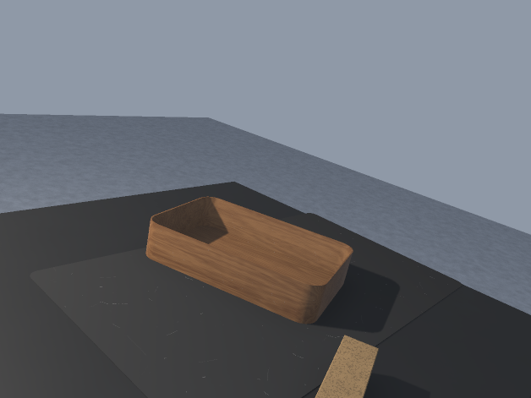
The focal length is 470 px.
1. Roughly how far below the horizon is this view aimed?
18 degrees.
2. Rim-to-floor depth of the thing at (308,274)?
5.4 centimetres.
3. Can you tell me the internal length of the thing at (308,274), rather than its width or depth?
26.8 centimetres.
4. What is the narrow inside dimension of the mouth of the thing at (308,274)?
17.4 centimetres.
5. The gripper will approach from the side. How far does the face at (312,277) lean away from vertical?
90 degrees.
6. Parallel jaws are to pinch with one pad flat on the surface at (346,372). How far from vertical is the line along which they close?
0 degrees.
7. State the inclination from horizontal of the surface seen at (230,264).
90 degrees.
